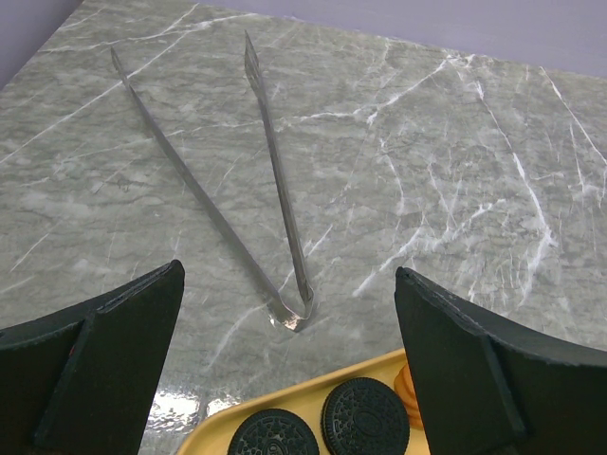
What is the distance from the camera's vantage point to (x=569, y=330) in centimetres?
25.4

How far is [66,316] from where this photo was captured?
90mm

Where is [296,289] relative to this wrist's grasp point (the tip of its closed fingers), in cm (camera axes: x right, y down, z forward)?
(0.2, 2.2, 9.6)

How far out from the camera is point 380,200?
0.30m

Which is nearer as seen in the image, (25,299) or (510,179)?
(25,299)

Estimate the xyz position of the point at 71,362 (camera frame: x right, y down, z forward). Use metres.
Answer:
(-0.050, 0.029, 0.079)

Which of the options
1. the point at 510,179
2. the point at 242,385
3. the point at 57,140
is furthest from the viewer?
the point at 510,179

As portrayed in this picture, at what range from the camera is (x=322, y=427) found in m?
0.19

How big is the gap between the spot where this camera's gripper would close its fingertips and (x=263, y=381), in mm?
94

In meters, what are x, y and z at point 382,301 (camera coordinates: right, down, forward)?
(0.054, 0.048, 0.249)

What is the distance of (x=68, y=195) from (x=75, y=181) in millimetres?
13

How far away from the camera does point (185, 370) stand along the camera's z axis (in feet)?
0.69

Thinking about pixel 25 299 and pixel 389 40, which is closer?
pixel 25 299

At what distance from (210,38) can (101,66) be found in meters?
0.11

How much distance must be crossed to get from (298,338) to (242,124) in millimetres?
193

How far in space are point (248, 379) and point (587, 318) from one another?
24.1cm

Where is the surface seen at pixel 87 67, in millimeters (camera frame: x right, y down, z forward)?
(-200, -151, 343)

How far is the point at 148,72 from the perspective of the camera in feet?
1.15

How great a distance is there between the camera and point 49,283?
0.23m

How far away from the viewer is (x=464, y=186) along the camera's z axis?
0.32 metres

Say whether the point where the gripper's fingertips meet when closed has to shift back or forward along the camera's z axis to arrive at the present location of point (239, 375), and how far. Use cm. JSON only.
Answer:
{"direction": "forward", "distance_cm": 6.2}

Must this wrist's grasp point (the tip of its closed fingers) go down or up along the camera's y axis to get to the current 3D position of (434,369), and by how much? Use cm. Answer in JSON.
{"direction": "down", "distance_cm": 2.2}

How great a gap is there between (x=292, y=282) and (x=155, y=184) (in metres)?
0.13

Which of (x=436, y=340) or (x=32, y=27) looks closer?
(x=436, y=340)

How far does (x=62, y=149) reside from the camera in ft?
0.94

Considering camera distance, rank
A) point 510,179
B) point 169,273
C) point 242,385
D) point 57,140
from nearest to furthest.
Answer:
point 169,273 → point 242,385 → point 57,140 → point 510,179

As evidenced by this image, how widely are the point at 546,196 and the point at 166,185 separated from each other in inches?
12.65
